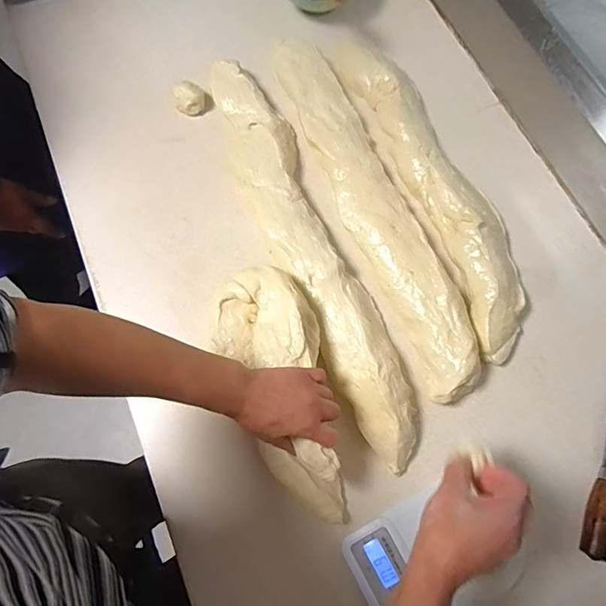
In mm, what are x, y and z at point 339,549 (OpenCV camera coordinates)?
(44, 299, 526)

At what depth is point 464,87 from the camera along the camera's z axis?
30.01 inches

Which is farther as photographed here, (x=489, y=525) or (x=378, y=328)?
(x=378, y=328)

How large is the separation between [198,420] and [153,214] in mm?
322

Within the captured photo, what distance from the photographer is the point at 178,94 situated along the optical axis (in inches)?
28.24

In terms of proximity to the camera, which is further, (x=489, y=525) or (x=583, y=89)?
(x=583, y=89)

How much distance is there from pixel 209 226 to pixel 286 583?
490 millimetres

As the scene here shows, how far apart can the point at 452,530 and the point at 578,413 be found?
0.340 metres

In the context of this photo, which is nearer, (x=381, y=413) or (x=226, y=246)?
(x=381, y=413)

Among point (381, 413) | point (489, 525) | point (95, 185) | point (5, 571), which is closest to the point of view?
point (5, 571)

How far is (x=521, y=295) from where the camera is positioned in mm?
614

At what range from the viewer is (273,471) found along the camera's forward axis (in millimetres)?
525

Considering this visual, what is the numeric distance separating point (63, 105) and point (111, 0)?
242mm

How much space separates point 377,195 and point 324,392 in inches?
12.20

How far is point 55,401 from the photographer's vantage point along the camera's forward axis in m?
1.304

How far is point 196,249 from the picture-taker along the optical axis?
65.6 cm

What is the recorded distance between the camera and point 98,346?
332mm

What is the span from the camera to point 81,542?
361mm

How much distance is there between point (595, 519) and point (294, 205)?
560 mm

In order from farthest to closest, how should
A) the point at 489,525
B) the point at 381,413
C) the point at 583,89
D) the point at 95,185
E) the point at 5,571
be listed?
the point at 95,185, the point at 583,89, the point at 381,413, the point at 489,525, the point at 5,571

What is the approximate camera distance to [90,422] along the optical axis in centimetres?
137.2

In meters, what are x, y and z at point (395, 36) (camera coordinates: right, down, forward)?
(0.168, -0.488, 0.796)

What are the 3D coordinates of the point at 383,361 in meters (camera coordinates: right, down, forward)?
(0.103, 0.075, 0.557)
